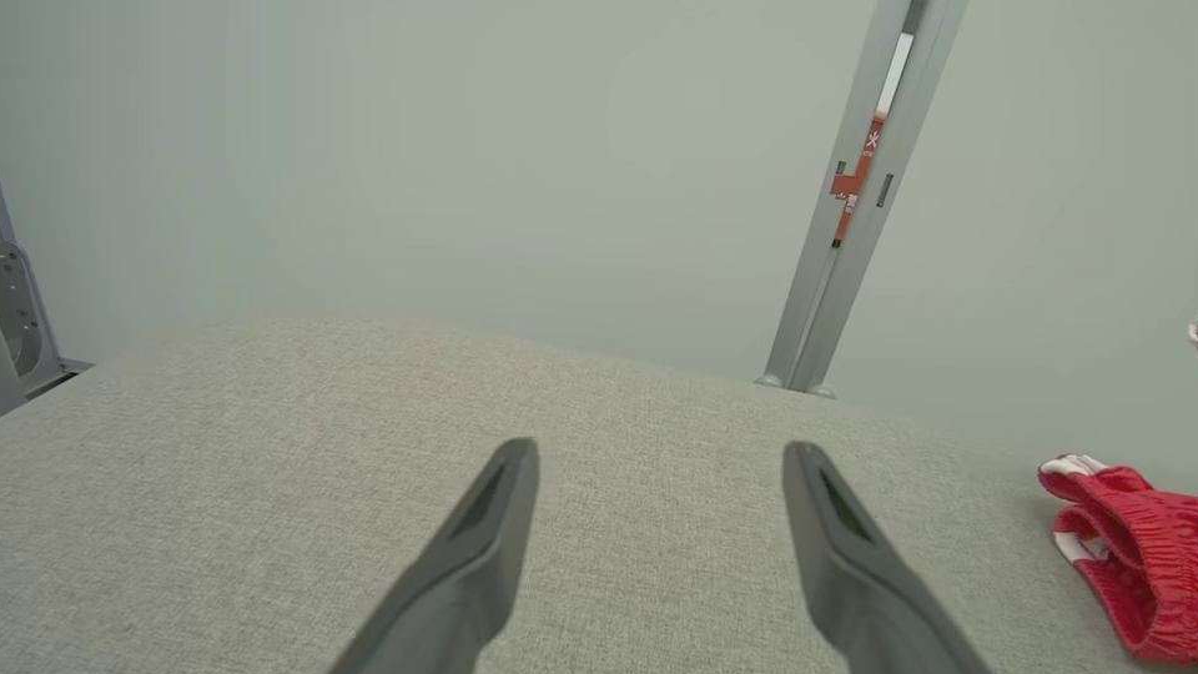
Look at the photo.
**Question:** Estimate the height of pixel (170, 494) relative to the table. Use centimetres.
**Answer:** ~0.0 cm

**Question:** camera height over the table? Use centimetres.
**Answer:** ~19.5 cm

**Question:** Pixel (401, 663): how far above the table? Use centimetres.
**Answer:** ~13.5 cm

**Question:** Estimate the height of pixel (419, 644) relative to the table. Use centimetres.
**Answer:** ~13.5 cm

